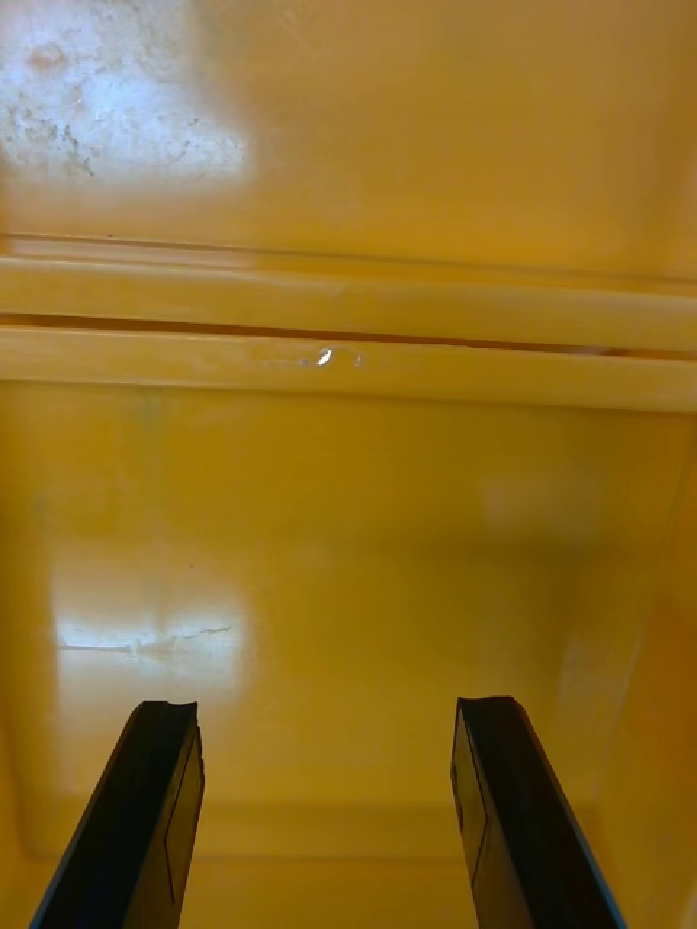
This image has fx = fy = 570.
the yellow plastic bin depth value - 0.155m
